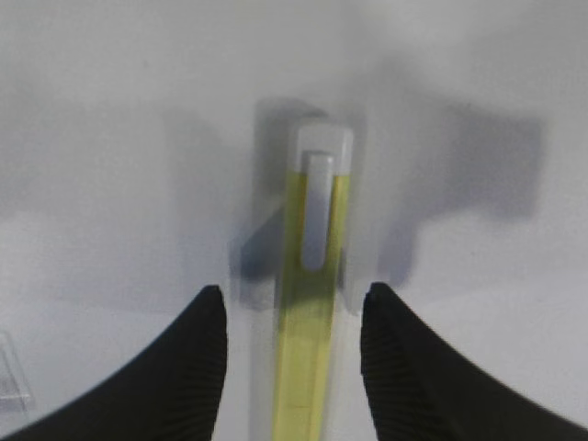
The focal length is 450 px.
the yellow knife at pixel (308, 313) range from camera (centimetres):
12.4
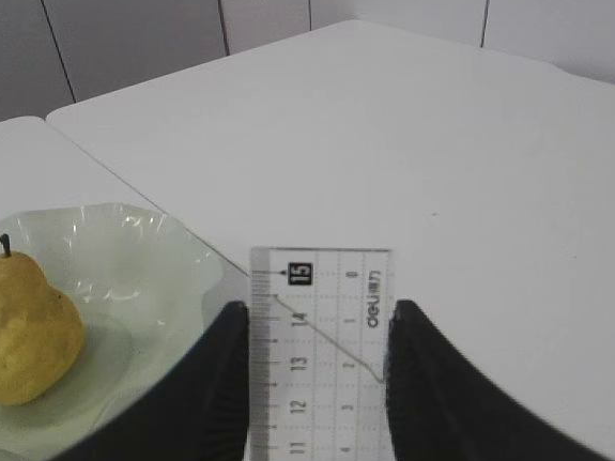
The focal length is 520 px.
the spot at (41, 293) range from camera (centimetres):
31.7
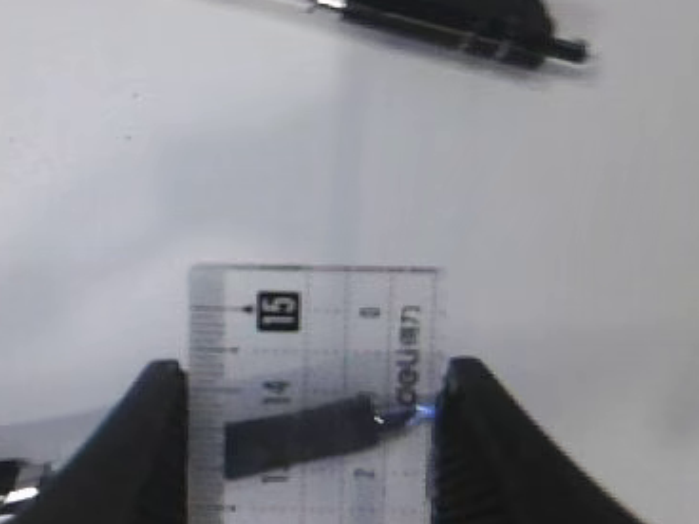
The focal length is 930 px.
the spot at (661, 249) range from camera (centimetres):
20.7
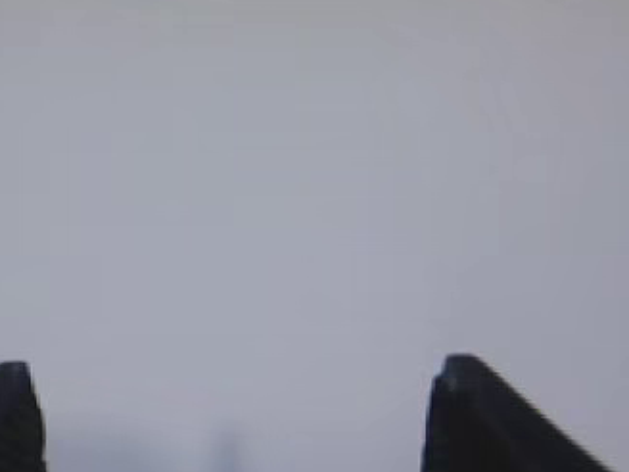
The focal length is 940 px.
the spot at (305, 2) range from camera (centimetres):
43.7
